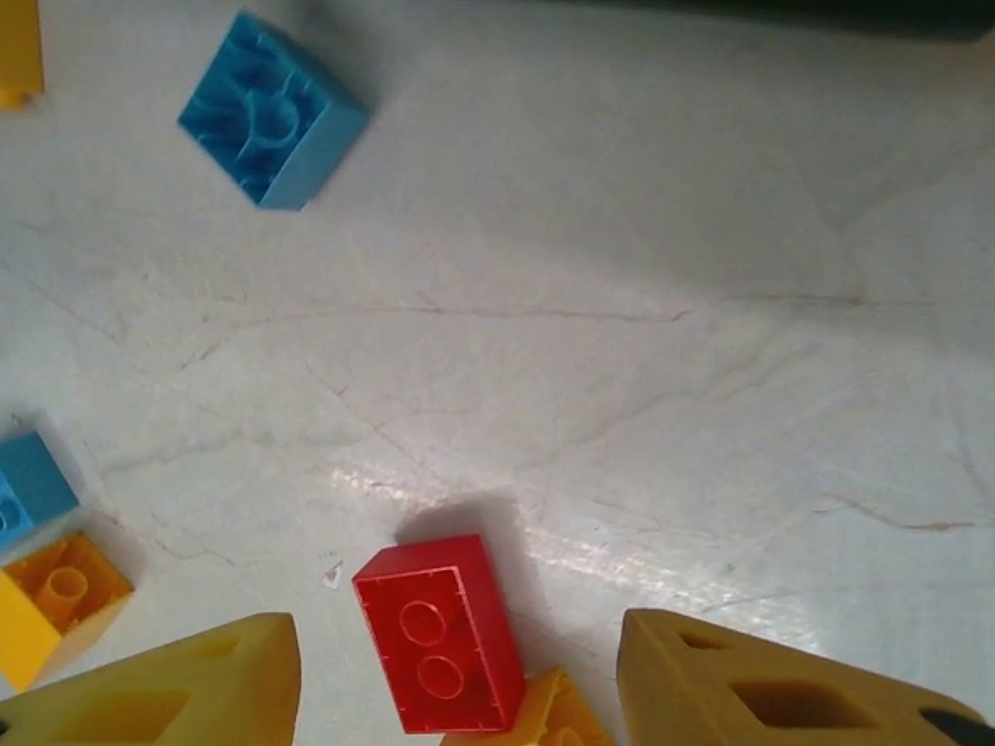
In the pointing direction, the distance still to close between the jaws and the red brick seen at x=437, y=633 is 6.1 cm.
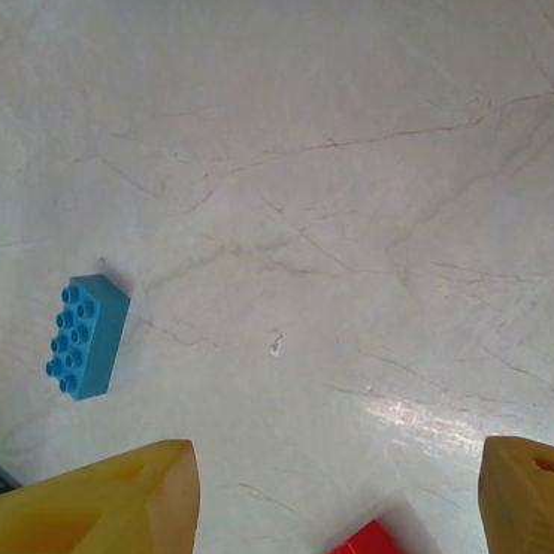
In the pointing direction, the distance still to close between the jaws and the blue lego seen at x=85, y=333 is 19.4 cm.
